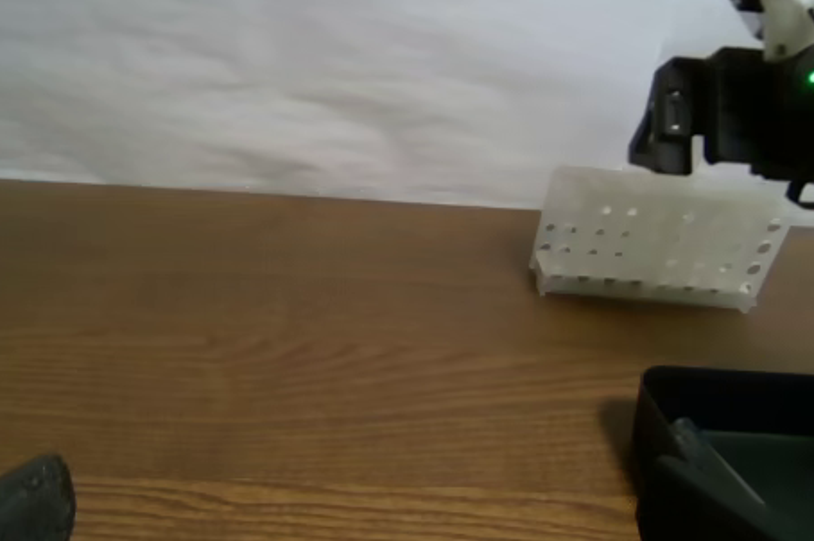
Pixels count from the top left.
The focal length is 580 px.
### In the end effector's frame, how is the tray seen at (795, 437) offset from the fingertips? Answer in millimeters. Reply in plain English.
The hand-frame displacement from the fingertips to the tray seen at (795, 437) is 264 millimetres to the right, 169 millimetres down and 207 millimetres forward.

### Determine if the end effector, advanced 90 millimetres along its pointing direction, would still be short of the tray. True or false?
True

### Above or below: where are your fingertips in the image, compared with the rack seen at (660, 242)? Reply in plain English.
In the image, the fingertips are below the rack seen at (660, 242).

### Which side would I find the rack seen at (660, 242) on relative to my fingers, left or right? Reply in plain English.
In the photo, the rack is found to the right of the gripper.

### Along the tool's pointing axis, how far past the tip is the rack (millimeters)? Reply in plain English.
Looking down the gripper's axis, the fingertips are behind the rack by 357 millimetres.

